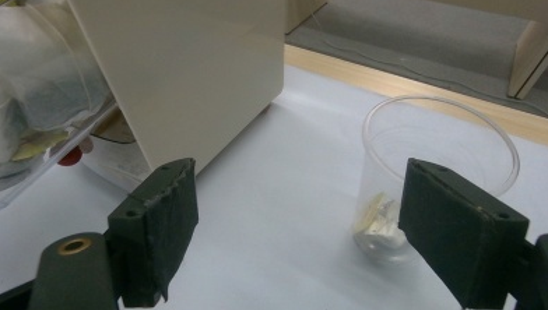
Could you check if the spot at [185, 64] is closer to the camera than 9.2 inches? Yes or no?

Yes.

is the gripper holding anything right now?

no, it doesn't seem to be

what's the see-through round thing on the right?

it's a clear plastic cup with something whitish in the bottom.

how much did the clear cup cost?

can't tell from the photo

